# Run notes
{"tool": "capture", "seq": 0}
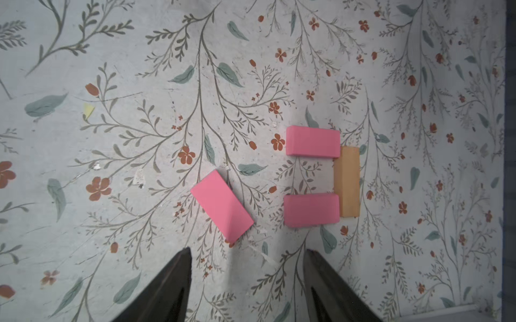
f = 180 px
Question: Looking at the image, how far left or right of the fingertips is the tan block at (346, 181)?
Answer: 10.8 cm to the right.

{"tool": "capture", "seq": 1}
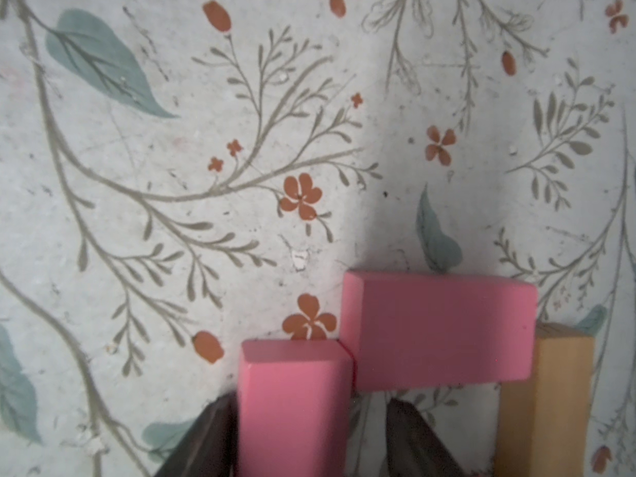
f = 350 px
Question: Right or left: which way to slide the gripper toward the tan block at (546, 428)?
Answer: Right.

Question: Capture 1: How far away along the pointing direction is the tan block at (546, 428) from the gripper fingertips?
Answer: About 1.2 cm.

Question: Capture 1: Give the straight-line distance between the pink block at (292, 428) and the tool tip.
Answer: About 1.3 cm.

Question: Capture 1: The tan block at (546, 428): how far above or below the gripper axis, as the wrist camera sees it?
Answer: 1.9 cm down.

